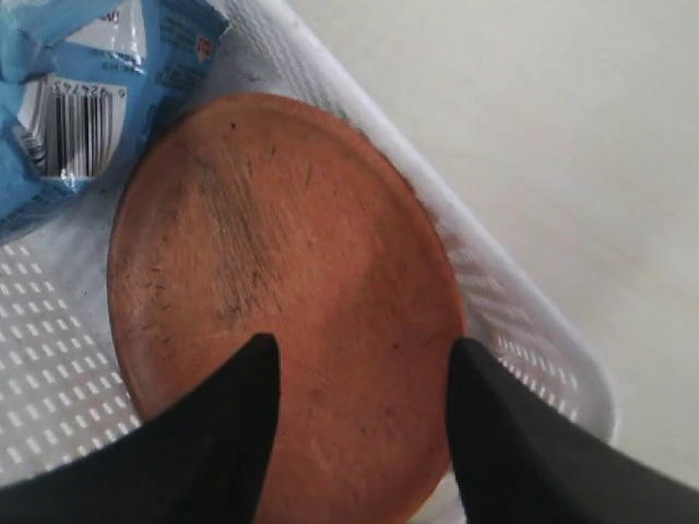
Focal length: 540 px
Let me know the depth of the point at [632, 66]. Around 21.6 centimeters
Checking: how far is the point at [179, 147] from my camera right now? Around 19.6 centimeters
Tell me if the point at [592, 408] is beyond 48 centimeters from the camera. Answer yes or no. No
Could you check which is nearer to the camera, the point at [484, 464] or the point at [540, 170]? The point at [484, 464]
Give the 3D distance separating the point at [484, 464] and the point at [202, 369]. Around 12.7 centimeters
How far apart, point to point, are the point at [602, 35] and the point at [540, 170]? Around 6.0 centimeters
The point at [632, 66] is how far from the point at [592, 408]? Around 13.5 centimeters
